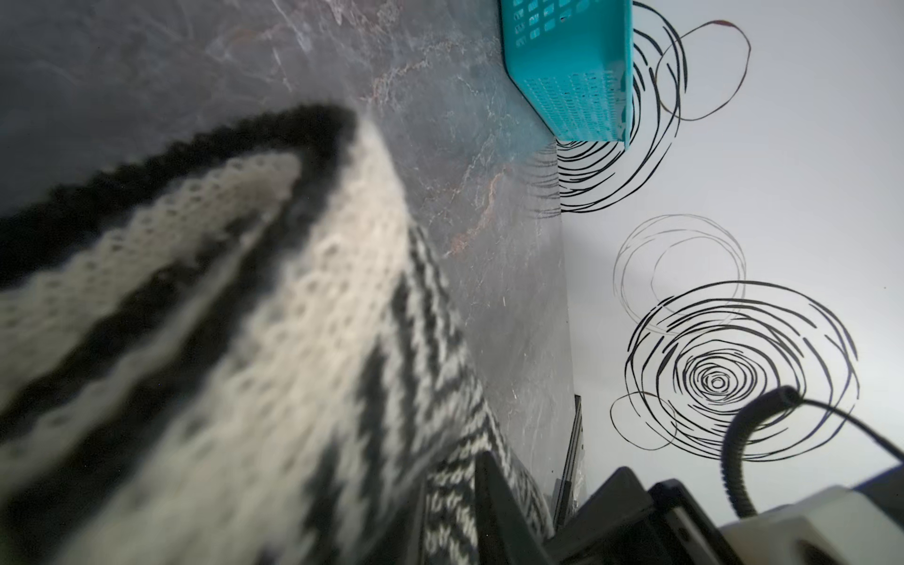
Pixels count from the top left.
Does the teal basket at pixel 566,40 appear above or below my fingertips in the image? Above.
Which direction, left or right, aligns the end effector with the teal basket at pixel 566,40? right
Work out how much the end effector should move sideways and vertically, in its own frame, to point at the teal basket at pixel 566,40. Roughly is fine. Right 0.09 metres / up 0.14 metres.
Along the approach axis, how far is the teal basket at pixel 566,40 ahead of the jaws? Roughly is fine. About 0.25 metres.
